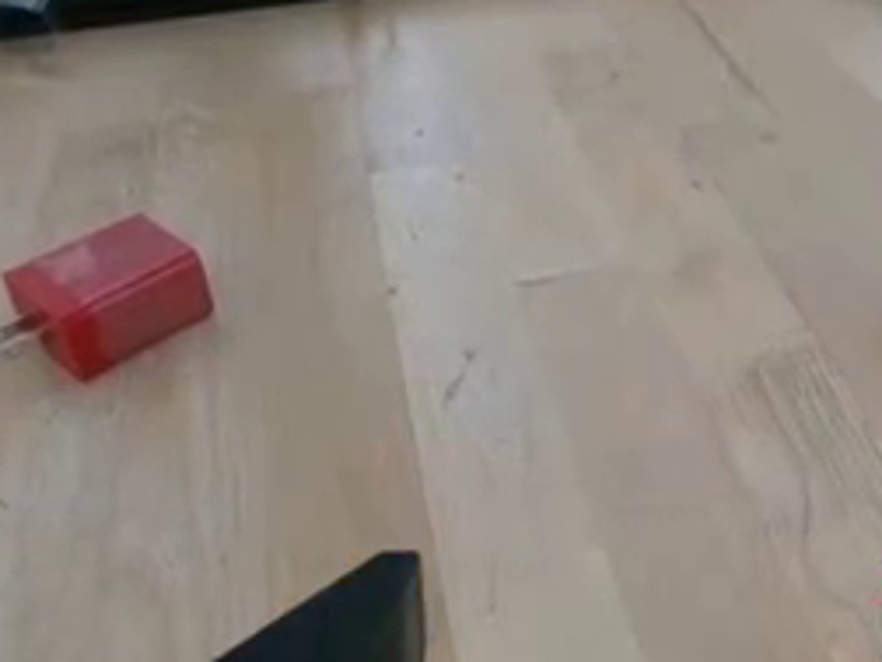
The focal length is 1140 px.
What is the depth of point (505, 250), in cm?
43.9
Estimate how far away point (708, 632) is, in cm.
29.7
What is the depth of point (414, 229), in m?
0.456
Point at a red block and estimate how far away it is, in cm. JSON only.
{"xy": [103, 295], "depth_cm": 38.3}
